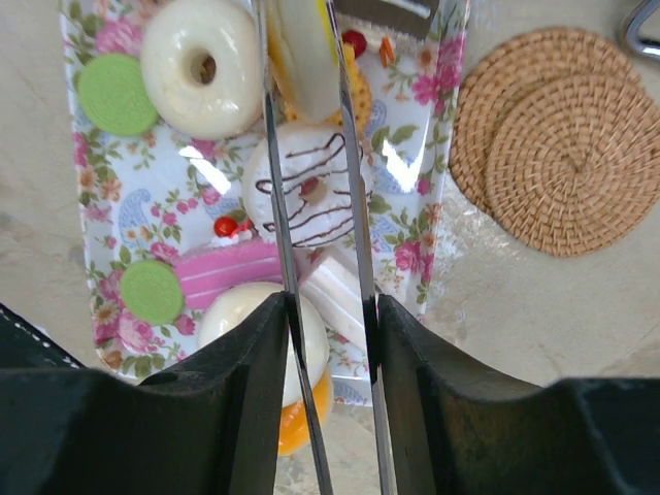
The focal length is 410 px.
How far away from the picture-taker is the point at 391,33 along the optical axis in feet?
0.639

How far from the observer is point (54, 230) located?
26.5cm

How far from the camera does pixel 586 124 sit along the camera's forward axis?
0.699 feet

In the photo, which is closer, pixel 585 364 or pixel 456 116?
pixel 456 116

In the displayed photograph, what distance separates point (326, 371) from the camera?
242 mm

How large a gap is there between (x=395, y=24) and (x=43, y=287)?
0.280 metres

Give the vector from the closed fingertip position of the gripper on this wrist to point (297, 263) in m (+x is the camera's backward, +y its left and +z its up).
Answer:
(-0.104, 0.024, 0.012)

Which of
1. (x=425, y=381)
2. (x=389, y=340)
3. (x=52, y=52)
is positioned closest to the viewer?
(x=425, y=381)

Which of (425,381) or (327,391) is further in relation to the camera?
(327,391)

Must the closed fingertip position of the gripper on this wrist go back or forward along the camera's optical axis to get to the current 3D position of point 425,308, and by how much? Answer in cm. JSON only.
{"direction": "forward", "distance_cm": 9.6}

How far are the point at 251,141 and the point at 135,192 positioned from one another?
8.1 centimetres

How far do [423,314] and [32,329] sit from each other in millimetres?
274

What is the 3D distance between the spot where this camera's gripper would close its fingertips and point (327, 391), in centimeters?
11.1

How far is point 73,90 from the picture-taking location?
22.3 centimetres

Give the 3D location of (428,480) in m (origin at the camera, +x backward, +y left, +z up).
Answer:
(-0.072, -0.016, -0.041)

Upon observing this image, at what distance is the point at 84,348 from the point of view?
29.0cm

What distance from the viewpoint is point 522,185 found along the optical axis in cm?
22.3

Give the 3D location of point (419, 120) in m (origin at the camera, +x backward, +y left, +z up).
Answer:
(-0.227, -0.046, 0.075)

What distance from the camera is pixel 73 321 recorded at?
28.4cm

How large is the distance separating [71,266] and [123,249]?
43 millimetres

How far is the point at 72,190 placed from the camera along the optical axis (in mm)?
256

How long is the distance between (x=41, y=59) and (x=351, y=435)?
31.3cm

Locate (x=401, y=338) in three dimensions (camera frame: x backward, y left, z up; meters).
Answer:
(-0.099, -0.015, -0.021)

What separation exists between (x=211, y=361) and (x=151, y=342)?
0.227 m

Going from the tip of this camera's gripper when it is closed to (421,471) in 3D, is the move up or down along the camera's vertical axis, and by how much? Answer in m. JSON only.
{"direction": "down", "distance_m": 0.023}

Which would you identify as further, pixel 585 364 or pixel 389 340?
pixel 585 364

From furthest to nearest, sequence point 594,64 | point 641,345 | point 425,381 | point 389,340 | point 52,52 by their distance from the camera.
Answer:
point 641,345 > point 52,52 > point 594,64 > point 389,340 > point 425,381
